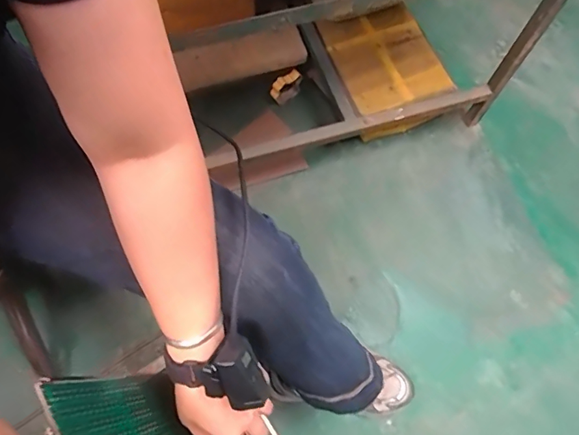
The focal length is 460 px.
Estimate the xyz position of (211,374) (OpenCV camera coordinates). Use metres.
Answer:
(-0.066, 0.132, 0.392)

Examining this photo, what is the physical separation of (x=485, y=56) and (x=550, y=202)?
1.275 ft

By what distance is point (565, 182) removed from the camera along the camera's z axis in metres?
1.00

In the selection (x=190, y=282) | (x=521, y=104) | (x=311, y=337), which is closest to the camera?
(x=190, y=282)

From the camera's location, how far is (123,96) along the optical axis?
283 mm

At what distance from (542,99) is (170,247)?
39.87 inches

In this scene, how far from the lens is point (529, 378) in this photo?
2.740 ft

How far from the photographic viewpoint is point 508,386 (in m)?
0.83

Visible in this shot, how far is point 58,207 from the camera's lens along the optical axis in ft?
1.45

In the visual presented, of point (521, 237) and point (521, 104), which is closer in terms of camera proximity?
point (521, 237)

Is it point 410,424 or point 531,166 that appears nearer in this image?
point 410,424

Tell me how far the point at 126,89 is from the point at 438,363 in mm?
752

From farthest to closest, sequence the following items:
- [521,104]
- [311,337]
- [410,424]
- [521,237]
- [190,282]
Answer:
[521,104] > [521,237] > [410,424] > [311,337] > [190,282]

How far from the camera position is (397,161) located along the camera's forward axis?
3.253 ft

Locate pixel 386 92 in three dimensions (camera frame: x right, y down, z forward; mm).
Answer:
(193, -248, 924)

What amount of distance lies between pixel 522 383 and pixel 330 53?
731 mm

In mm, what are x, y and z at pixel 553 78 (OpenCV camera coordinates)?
(624, -328, 1097)

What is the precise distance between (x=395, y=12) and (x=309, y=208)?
464mm

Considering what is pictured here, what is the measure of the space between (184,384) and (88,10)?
314 millimetres

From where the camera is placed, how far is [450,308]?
88.3 cm

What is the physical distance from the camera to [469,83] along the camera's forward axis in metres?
1.07

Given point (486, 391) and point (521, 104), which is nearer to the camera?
point (486, 391)

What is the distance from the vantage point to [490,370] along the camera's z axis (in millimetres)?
838
